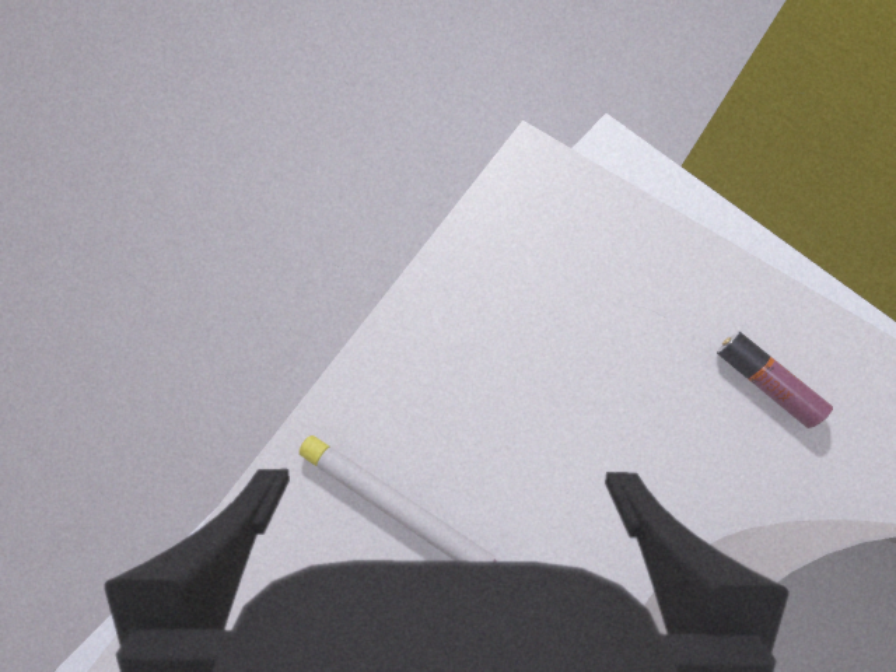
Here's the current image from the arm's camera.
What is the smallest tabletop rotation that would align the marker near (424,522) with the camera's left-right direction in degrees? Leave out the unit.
32
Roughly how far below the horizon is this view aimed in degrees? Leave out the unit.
76
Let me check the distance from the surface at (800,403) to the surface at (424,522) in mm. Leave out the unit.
174
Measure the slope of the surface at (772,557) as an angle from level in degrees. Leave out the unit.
89
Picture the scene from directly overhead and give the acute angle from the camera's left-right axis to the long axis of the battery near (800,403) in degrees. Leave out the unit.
45
